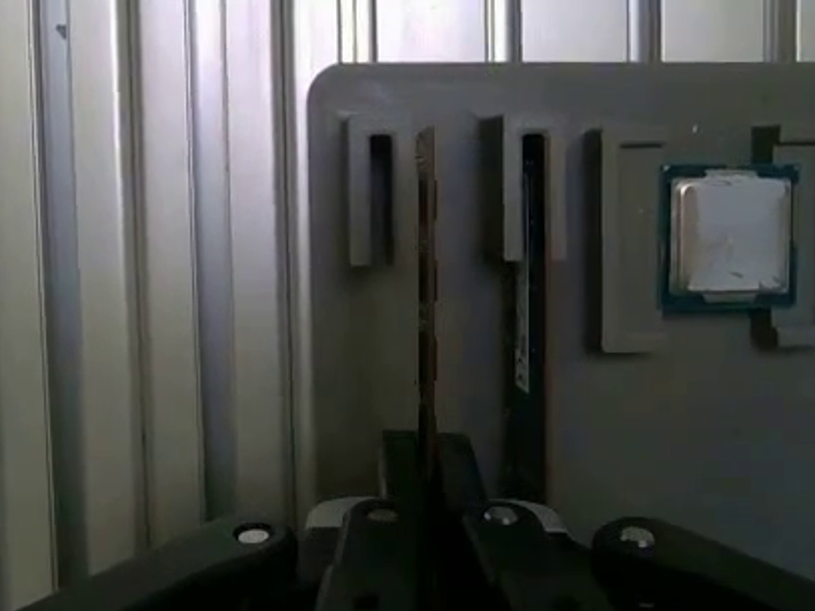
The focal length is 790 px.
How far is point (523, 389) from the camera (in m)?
0.20
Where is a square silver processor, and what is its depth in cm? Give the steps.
Position in the image: (729, 215)
Edge pixels: (730, 171), (730, 301)
Apparent size = 301 - 171 = 130 px
Real size ~ 3.3 cm
Depth = focal length * real size / apparent size = 790 * 3.3 / 130 = 20.1 cm
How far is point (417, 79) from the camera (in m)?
0.20
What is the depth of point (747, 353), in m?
0.21
